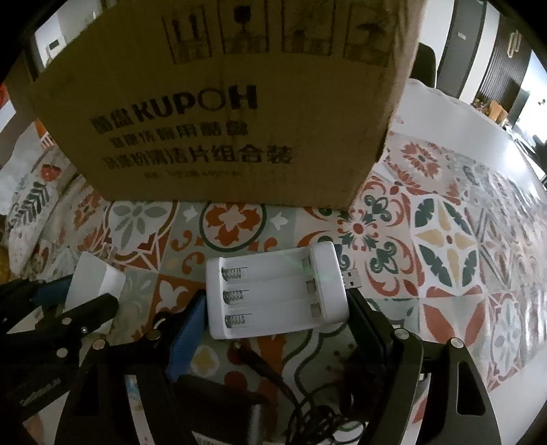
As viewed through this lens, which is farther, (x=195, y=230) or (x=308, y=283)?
(x=195, y=230)

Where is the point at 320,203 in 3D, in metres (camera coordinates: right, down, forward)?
(0.029, -0.022, 0.140)

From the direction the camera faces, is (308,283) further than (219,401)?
Yes

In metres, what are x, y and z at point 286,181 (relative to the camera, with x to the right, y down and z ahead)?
(0.006, -0.032, 0.121)

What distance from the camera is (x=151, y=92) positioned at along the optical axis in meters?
0.066

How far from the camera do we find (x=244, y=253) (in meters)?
0.136

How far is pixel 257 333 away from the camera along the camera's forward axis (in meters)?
0.099

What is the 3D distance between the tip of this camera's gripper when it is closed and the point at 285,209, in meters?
0.059

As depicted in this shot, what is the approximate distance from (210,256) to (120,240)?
0.294 ft

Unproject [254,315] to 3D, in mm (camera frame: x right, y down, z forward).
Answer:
(-12, 41, 103)

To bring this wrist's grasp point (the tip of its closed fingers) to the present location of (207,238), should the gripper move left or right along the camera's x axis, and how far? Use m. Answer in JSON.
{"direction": "left", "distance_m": 0.050}

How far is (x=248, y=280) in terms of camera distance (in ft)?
0.364

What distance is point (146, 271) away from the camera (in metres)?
0.131

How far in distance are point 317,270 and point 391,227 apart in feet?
0.261

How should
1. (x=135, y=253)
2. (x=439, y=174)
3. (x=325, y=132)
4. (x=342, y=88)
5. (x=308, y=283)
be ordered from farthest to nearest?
(x=439, y=174), (x=135, y=253), (x=308, y=283), (x=325, y=132), (x=342, y=88)

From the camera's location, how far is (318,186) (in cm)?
12.3

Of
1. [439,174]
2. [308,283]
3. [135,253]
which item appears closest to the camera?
[308,283]

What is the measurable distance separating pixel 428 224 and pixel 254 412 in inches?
7.05

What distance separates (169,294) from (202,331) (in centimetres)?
4.5

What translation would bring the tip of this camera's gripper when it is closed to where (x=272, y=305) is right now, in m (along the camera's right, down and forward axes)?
(-0.003, 0.000, -0.024)

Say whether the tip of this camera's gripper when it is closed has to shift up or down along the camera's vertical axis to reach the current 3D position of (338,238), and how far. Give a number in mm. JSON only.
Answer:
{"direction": "up", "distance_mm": 35}

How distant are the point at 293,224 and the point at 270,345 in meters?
0.080

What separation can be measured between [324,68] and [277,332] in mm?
118

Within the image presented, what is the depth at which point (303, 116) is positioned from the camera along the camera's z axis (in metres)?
0.079

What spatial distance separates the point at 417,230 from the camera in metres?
0.141

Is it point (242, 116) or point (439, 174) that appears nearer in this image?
point (242, 116)

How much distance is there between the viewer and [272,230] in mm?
143
